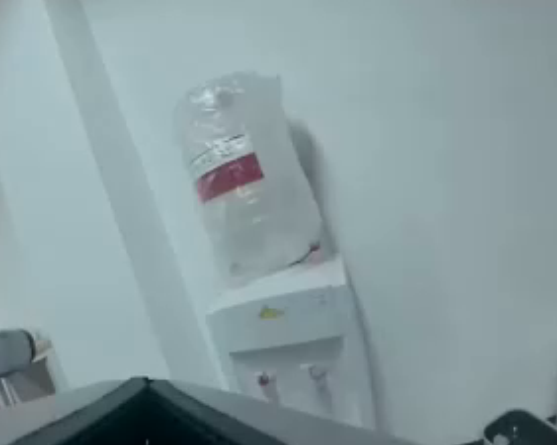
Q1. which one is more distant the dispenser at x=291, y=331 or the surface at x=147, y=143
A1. The surface at x=147, y=143.

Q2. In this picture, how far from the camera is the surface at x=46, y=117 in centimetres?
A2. Approximately 74.2 centimeters.

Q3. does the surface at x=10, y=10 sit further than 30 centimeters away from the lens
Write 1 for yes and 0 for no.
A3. 1

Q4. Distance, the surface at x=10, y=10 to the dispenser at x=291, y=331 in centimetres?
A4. Approximately 149.1 centimeters.

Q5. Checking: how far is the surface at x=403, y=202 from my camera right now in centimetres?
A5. Approximately 85.0 centimeters.

